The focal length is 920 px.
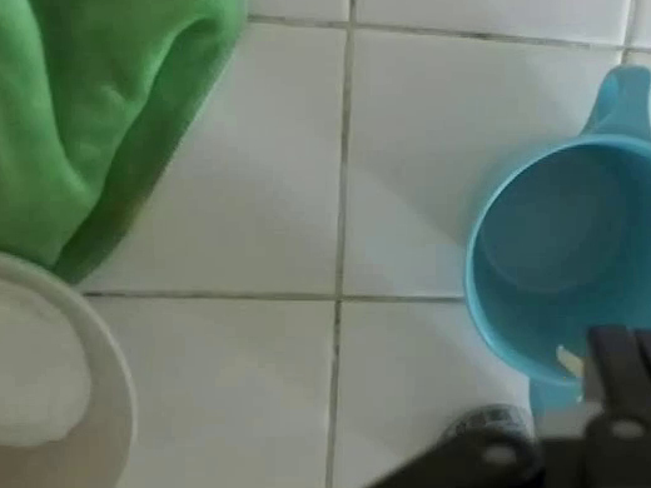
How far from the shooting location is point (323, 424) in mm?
410

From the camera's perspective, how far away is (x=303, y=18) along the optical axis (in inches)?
14.01

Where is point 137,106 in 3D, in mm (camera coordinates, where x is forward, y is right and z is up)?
(350, -67, 49)

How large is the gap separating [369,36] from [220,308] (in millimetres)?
127

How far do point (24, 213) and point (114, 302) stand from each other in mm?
61

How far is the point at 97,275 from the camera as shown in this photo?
38.5 centimetres

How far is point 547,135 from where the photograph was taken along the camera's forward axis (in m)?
0.37

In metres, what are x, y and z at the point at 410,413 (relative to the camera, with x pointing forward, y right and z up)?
(0.411, 0.038, -0.077)

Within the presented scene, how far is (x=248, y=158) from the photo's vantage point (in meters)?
0.37

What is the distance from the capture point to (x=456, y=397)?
1.343ft

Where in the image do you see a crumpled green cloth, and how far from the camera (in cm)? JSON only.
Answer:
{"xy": [29, 61], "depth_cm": 33.0}

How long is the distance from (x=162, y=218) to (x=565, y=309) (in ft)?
0.55

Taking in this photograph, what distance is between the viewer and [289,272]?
1.272 ft

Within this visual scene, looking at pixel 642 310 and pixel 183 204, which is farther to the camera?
pixel 183 204

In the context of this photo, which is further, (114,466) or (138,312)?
(138,312)

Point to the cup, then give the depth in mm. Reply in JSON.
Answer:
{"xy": [584, 237], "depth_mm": 384}

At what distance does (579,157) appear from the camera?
1.225 feet

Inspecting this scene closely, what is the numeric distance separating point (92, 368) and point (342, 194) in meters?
0.12

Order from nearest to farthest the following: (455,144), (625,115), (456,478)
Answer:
(456,478)
(625,115)
(455,144)

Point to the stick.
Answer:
[567,360]
